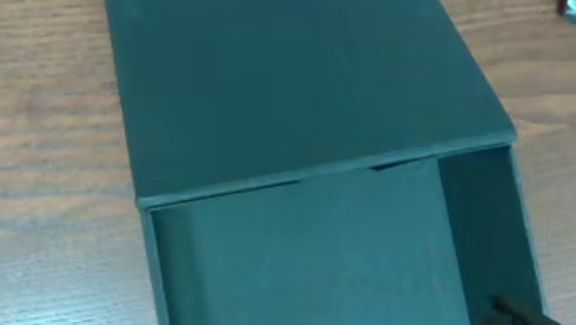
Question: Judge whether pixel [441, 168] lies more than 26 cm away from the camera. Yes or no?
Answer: yes

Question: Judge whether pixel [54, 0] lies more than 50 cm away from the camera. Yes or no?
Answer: no

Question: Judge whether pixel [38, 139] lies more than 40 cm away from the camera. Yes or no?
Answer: no

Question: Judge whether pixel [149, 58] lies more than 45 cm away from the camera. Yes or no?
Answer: no

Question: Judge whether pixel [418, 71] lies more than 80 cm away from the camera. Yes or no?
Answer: no

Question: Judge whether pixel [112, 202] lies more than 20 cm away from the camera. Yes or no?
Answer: yes

